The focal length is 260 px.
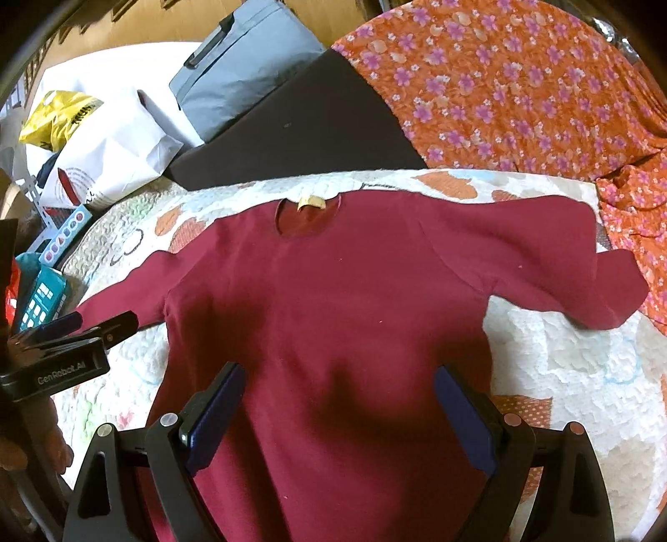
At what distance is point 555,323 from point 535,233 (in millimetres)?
94

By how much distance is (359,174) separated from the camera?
0.422m

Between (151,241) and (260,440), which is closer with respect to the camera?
(260,440)

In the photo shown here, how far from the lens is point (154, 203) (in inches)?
22.30

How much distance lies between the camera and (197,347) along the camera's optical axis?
0.793 feet

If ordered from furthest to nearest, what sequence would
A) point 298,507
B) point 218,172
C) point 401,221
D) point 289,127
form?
point 218,172
point 289,127
point 401,221
point 298,507

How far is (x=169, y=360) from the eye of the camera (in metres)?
0.244

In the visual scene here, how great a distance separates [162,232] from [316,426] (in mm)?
493

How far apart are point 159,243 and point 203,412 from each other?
479mm

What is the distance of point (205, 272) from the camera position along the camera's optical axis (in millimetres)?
312

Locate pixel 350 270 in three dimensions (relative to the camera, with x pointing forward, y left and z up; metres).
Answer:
(0.263, -0.015, 0.025)

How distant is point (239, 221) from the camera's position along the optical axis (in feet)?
1.210

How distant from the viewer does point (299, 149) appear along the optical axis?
0.453 m

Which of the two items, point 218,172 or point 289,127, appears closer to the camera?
point 289,127

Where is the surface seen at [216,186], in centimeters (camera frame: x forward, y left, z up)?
(55.5, 29.9, 27.4)

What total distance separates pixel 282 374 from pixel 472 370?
15.5cm

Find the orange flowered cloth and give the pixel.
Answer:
(521, 92)

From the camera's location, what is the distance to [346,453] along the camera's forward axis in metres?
0.157
